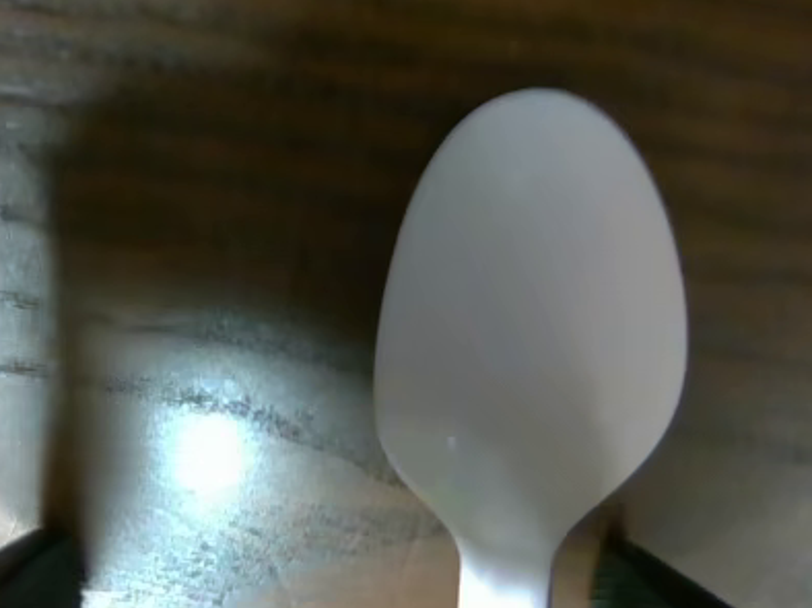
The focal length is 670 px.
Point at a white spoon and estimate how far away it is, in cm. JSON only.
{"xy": [534, 332], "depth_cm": 7.5}
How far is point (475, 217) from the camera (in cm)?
7.0
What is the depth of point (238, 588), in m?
0.099
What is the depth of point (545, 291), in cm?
7.3
